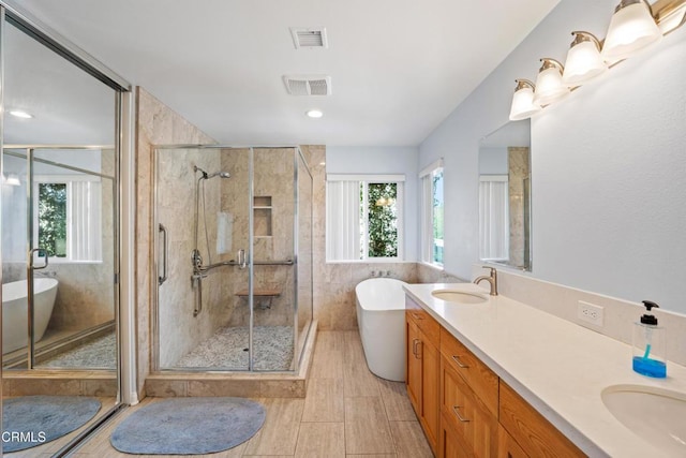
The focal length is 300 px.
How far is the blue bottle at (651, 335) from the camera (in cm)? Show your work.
Endpoints: (649, 300), (649, 377)
Physical span ≈ 24.8 cm
Apparent span = 377 - 300 = 77 px
Distance = focal length · physical span / apparent span = 300 · 24.8 / 77 = 96.6 cm
